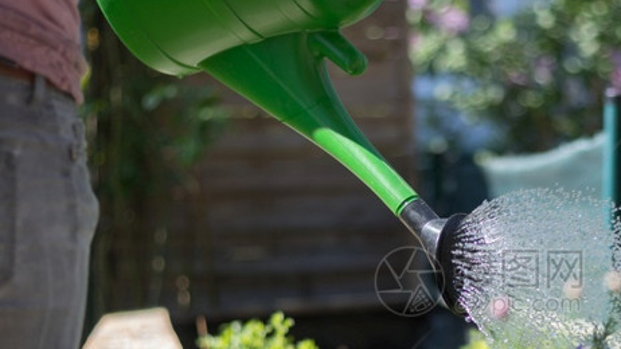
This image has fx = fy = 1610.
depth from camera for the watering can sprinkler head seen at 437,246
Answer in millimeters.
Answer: Roughly 1162 mm.
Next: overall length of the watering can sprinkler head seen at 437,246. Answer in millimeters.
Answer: Roughly 91 mm.
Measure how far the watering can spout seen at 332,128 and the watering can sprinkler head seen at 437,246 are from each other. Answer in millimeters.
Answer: Roughly 139 mm.
